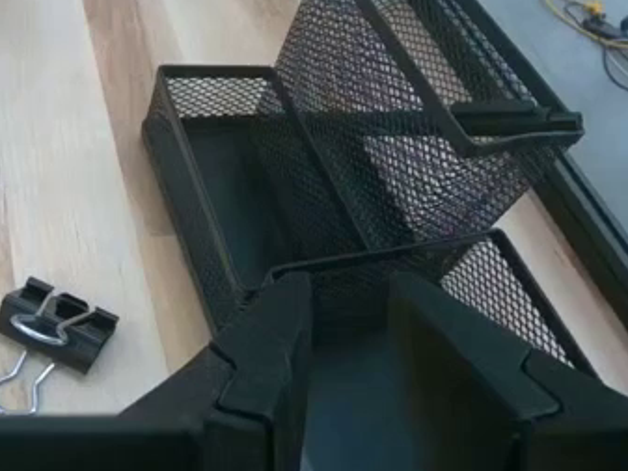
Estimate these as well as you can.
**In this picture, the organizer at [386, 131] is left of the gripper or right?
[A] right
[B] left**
A

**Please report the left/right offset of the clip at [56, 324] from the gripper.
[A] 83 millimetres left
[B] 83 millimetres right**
A

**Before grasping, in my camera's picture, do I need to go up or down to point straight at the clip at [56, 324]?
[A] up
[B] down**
B

